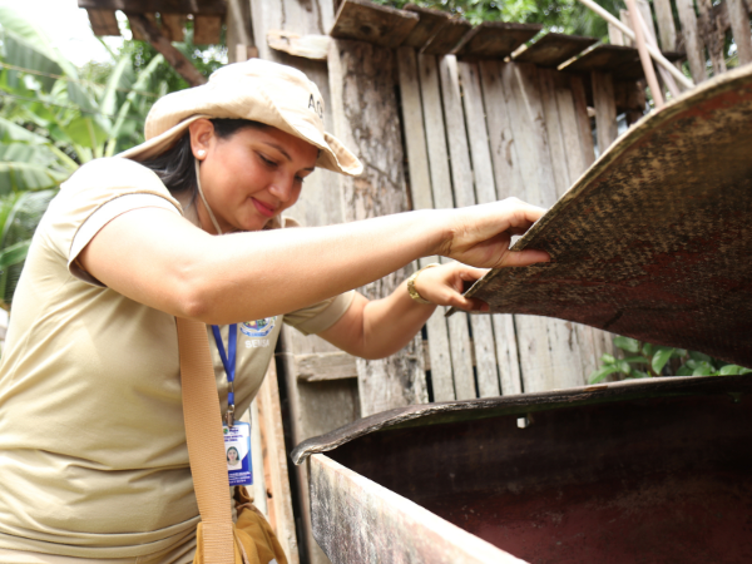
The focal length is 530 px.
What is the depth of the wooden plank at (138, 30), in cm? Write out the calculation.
Edges: (129, 13), (141, 40)
Real size ≈ 19.2 cm
Apparent size = √((141 − 129)² + (40 − 13)²) = 30 px
Distance from the camera = focal length × real size / apparent size = 530 × 19.2 / 30 = 339.2 cm
